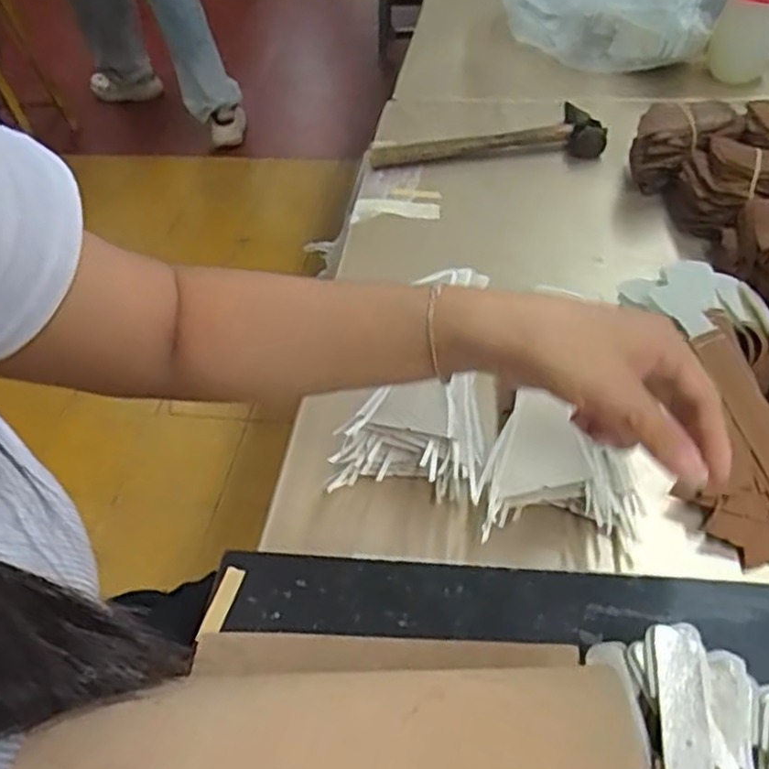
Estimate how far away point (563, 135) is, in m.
0.742
